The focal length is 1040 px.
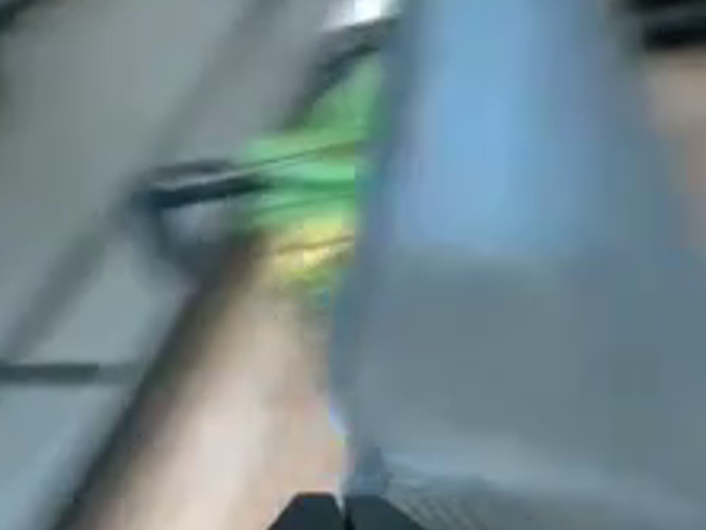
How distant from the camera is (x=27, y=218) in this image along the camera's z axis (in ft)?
9.630

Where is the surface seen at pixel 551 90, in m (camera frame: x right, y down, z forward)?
(0.032, -0.028, 0.178)

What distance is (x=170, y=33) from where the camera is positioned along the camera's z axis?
362.3 cm

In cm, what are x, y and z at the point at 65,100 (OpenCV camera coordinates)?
(-97.4, -55.1, 347.7)

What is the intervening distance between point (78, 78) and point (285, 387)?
10.610 ft

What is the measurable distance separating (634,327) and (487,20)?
0.190 ft

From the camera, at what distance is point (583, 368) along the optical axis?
0.524ft

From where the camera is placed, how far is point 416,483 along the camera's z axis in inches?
5.91

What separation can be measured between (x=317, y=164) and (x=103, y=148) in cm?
270.1

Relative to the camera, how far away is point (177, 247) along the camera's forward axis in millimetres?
690

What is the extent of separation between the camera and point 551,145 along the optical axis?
174mm

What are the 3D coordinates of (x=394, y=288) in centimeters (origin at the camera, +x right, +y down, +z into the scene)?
(0.6, 0.4, 16.2)

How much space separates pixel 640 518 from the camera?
0.152 meters

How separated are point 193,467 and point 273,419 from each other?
49 mm

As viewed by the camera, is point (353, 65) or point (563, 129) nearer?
point (563, 129)

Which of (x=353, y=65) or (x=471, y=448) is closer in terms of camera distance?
(x=471, y=448)

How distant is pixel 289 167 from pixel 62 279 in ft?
7.178

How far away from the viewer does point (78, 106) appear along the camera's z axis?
3.420m

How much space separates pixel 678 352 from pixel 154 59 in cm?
349.7

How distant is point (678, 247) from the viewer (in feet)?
0.559

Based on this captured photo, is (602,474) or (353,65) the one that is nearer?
(602,474)
